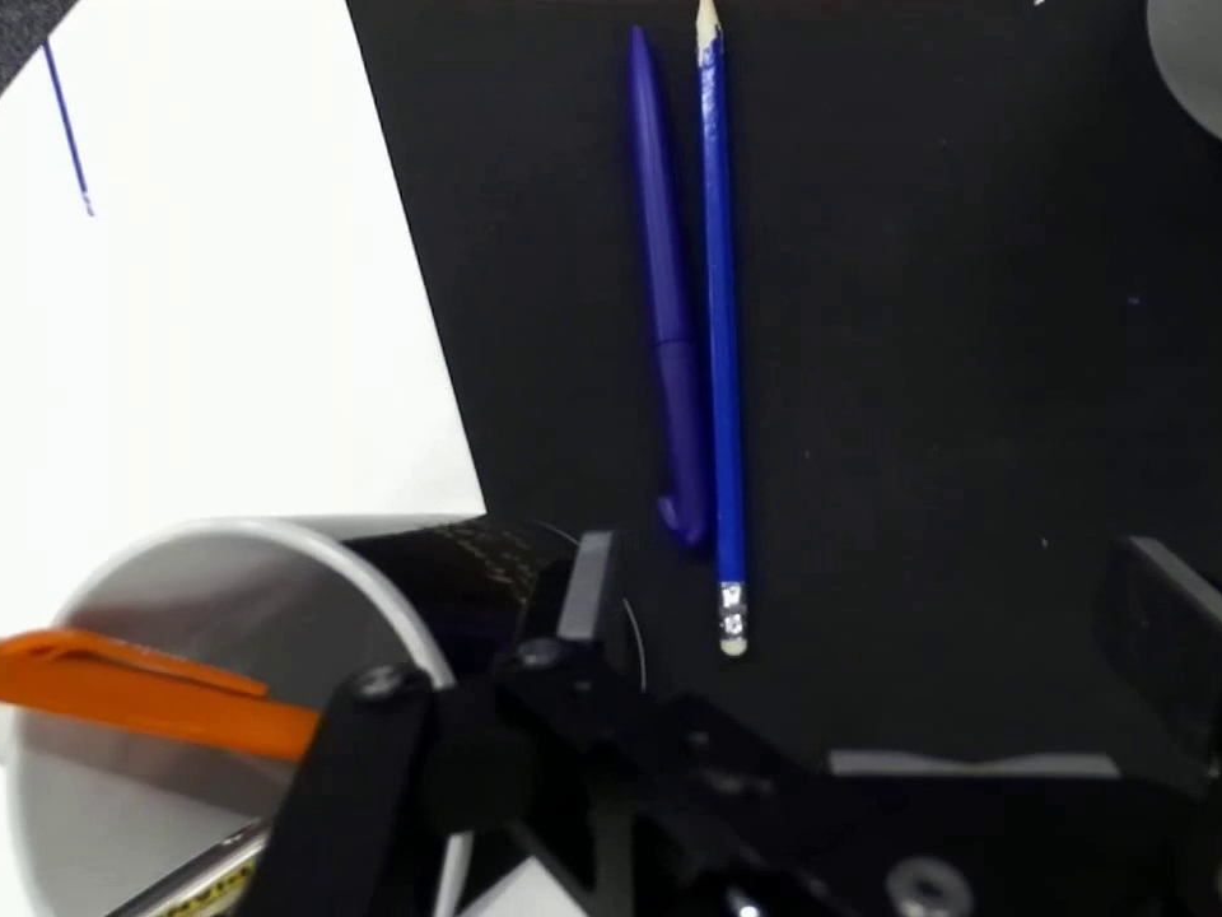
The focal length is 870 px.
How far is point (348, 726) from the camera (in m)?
0.100
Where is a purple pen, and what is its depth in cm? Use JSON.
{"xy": [668, 293], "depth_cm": 22.7}
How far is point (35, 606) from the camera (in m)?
0.273
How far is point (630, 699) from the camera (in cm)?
10.3
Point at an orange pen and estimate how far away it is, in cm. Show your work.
Location: (152, 693)
Edge pixels: (90, 723), (109, 636)
Span in pixels = sqrt((109 - 90)^2 + (723 - 636)^2) = 89 px
Physical span: about 1.5 cm
Distance from the camera = focal length * physical span / span in pixels = 870 * 1.5 / 89 = 14.7 cm
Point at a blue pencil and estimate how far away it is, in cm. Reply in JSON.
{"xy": [721, 331], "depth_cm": 22.6}
